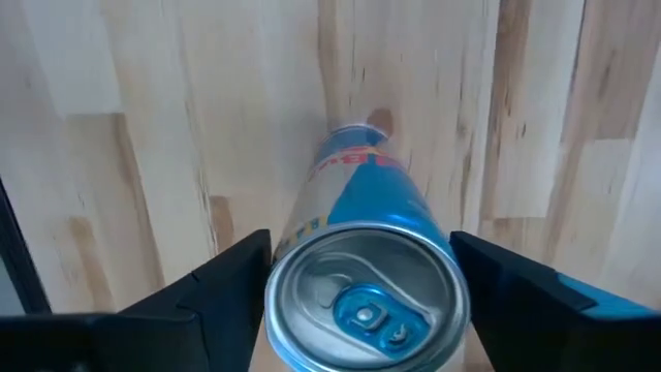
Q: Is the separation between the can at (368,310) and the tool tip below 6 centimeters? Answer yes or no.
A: Yes
